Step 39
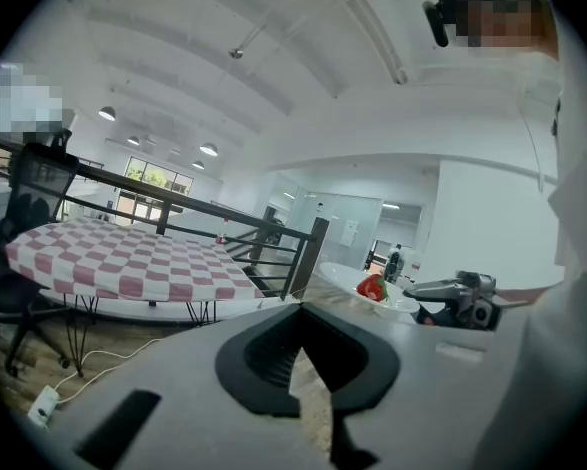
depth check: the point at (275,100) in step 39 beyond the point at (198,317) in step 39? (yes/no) Yes
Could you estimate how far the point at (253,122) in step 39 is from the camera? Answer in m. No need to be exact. 4.1
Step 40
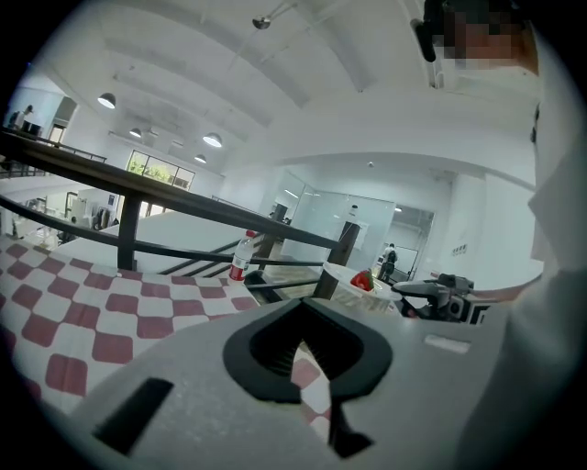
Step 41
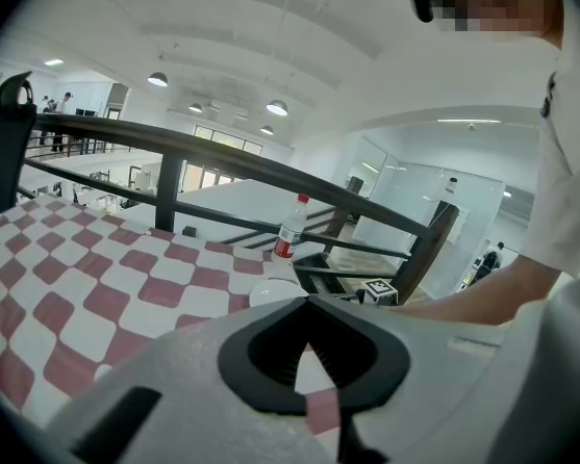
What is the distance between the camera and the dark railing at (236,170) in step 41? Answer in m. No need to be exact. 0.5
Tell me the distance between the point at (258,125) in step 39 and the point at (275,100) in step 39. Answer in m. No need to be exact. 1.4
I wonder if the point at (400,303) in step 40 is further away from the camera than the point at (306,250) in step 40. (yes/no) No
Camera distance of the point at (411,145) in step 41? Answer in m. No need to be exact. 3.0
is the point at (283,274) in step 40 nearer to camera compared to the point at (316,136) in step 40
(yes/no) No
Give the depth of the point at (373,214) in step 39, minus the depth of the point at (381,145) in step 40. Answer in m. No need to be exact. 2.2
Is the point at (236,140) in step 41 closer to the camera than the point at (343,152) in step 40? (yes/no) No
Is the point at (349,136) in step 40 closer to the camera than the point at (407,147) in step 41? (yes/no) Yes
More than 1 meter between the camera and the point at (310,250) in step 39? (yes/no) Yes
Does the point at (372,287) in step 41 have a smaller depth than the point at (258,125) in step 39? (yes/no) Yes
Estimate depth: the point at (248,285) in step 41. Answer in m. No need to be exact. 0.4
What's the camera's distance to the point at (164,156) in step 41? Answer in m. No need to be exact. 0.4
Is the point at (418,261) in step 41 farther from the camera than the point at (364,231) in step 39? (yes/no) No
